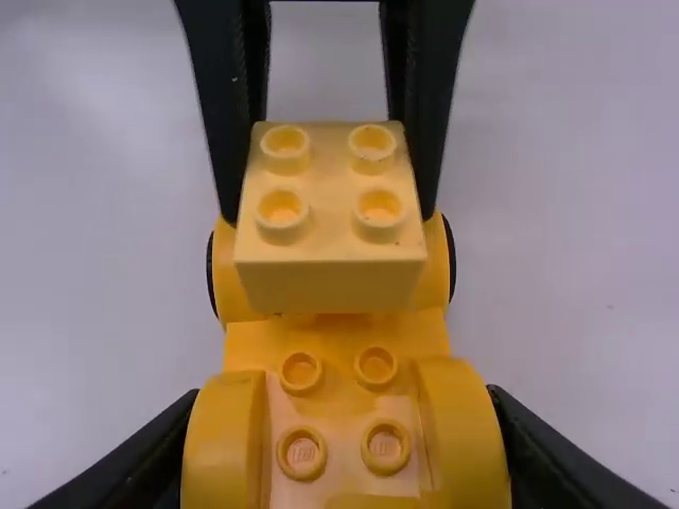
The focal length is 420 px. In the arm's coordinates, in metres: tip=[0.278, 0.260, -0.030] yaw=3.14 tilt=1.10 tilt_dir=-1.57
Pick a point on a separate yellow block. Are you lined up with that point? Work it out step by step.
Separate yellow block: at (331, 235)
Spot straight below the gripper: (343, 411)
Error right in the image ~ -0.001 m
Error up in the image ~ 0.015 m
Image right, in the arm's axes = (cos(yaw), sin(yaw)) = (cos(3.14), sin(3.14)) = (-1.000, 0.002)
Image up, in the arm's axes = (-sin(yaw), cos(yaw)) = (-0.002, -1.000)
Move = error right * image right + error up * image up = -0.001 * (-1.000, 0.002) + 0.015 * (-0.002, -1.000) = (0.001, -0.015) m
New position = tip + move = (0.278, 0.260) + (0.001, -0.015) = (0.279, 0.245) m
Distance to move = sqrt(0.001**2 + (-0.015)**2) = 0.015 m
Lined up (within 0.02 m)? 0.015 < 0.02, so yes
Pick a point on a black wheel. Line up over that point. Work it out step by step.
Black wheel: at (208, 255)
Spot straight below the gripper: (343, 411)
Error right in the image ~ -0.031 m
Error up in the image ~ 0.030 m
Image right, in the arm's axes = (cos(yaw), sin(yaw)) = (cos(3.14), sin(3.14)) = (-1.000, 0.002)
Image up, in the arm's axes = (-sin(yaw), cos(yaw)) = (-0.002, -1.000)
Move = error right * image right + error up * image up = -0.031 * (-1.000, 0.002) + 0.030 * (-0.002, -1.000) = (0.031, -0.030) m
New position = tip + move = (0.278, 0.260) + (0.031, -0.030) = (0.309, 0.230) m
Distance to move = sqrt(0.031**2 + (-0.030)**2) = 0.043 m
Lined up to begin with (within 0.02 m)? 0.043 >= 0.02, so no
